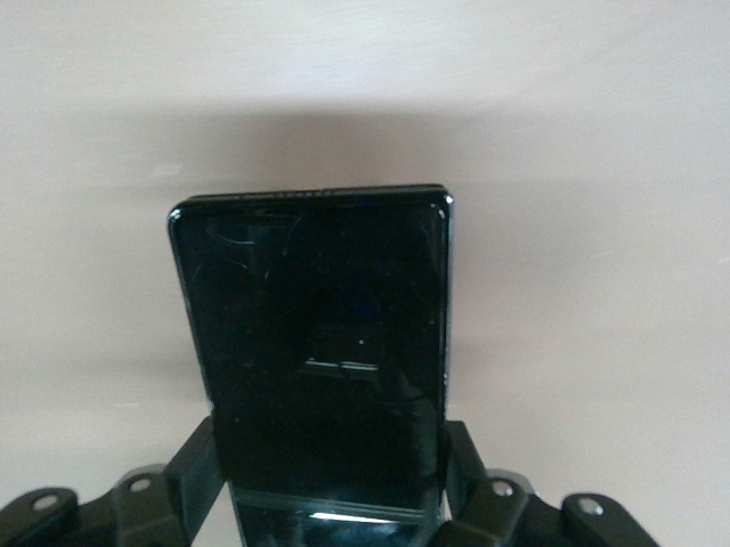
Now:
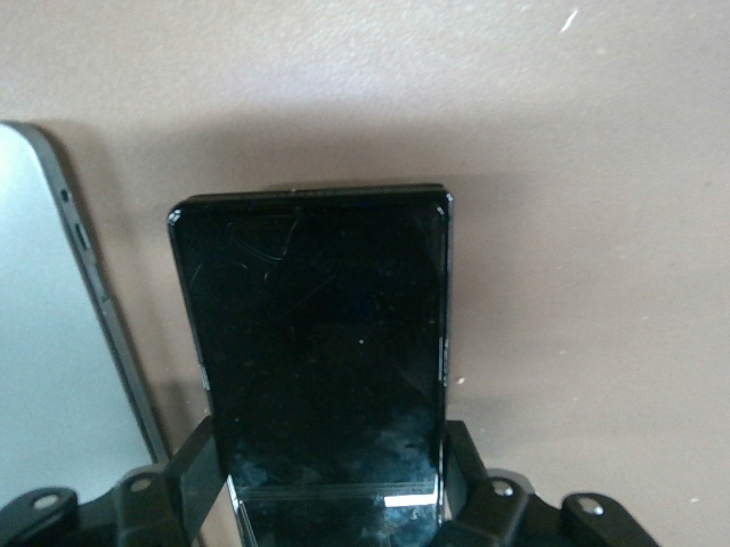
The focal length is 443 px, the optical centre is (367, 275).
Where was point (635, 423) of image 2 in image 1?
hidden
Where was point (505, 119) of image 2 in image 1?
[119, 233]
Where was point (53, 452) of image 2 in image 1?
out of view
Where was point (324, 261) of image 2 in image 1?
moved
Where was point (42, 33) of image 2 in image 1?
out of view
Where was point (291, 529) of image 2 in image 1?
moved
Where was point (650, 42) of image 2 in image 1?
hidden
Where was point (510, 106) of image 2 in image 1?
[121, 225]
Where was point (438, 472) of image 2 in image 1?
moved
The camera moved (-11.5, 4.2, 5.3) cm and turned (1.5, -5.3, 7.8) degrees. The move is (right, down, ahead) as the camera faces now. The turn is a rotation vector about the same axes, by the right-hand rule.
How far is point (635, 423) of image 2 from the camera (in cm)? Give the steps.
In image 1: hidden, so can't triangulate
Depth by eye ≈ 15.4 cm
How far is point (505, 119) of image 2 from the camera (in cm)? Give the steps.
In image 1: (119, 233)
Lens distortion: small
With the camera's turn undone = (119, 233) rotated by (-1.5, 5.3, -7.8) degrees = (168, 276)
Shift in x = 168 − 505 = -337 px
Pixels from centre = 168 − 367 = -199 px
Depth = (focal length × move right − pixels from centre × move ahead) / shift = (443 × (-11.5) − (-199) × 5.3) / (-337) = (-5094.5 − (-1054.7)) / (-337) = -4039.8 / (-337) = 12.0 cm
